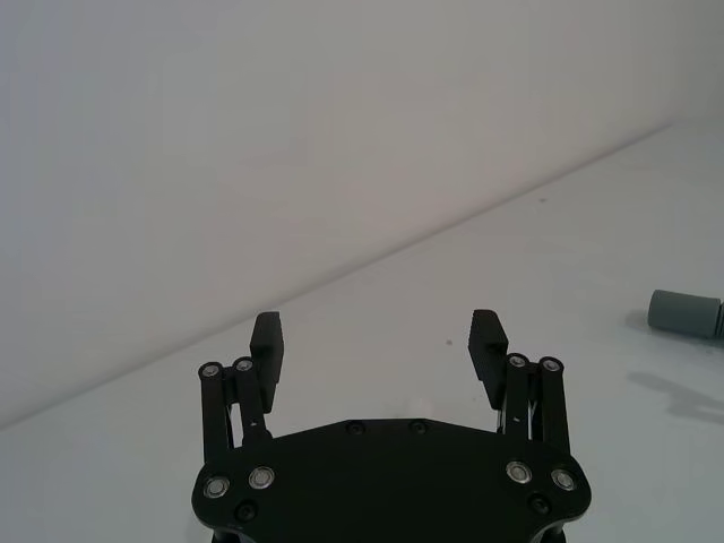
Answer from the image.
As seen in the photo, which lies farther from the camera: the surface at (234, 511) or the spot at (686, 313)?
spot at (686, 313)

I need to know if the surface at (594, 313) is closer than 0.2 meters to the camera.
No.

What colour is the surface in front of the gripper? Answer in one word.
White

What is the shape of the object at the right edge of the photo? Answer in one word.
Cylindrical

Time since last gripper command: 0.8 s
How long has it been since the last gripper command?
It has been 0.8 s since the last gripper command.

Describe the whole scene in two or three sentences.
A black two-fingered gripper reaches in from the bottom of the view, with its fingers apart and nothing between them. Beyond it is a plain pale surface that meets a pale wall along a slanting line. A grey-green object lies at the right edge, partly cut off by the frame.

